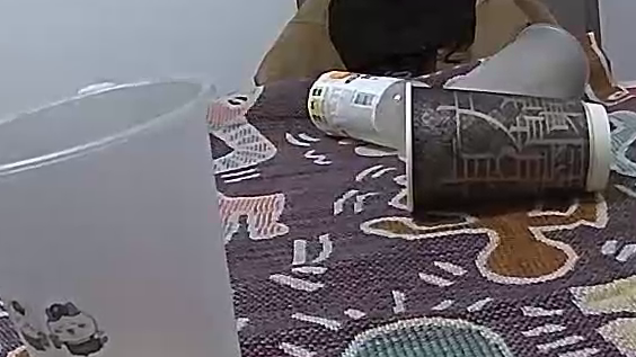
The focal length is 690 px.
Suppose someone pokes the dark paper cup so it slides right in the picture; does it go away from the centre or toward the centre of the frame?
away from the centre
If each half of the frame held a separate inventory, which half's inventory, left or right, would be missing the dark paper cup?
left
